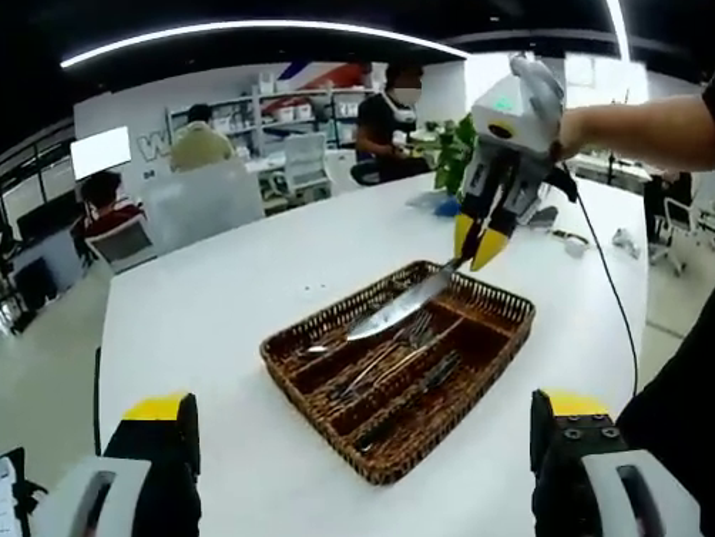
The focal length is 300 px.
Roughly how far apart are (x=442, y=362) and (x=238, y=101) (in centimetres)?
519.3

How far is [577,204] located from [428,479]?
49.81 inches

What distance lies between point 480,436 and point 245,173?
1.172 m

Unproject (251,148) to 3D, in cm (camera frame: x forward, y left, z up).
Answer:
(467.3, 182.3, 206.7)

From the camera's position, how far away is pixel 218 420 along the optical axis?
33.0cm

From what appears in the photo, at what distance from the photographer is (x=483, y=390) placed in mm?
332

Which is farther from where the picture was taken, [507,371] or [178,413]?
[507,371]

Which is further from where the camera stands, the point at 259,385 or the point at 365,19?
the point at 365,19

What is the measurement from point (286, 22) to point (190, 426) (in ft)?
15.434

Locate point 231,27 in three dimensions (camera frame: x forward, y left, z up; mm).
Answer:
(3000, 1796, 3470)

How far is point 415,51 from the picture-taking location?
4781 millimetres

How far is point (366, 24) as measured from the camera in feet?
11.913

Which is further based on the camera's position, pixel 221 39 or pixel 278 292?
pixel 221 39

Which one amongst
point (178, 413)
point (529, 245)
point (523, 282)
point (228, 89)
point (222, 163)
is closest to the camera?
point (178, 413)

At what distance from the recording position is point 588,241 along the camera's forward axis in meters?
0.692

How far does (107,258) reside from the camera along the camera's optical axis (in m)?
1.406

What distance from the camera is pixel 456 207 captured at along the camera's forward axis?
3.071 feet

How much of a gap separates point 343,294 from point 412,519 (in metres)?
0.428

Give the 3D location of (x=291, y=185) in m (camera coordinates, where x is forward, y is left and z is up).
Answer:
(2.683, 0.614, 0.769)

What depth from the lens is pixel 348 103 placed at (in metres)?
4.868

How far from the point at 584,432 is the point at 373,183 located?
1.923 metres

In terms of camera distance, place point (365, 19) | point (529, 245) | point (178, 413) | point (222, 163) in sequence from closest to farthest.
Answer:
point (178, 413) < point (529, 245) < point (222, 163) < point (365, 19)

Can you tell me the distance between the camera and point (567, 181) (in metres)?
0.237
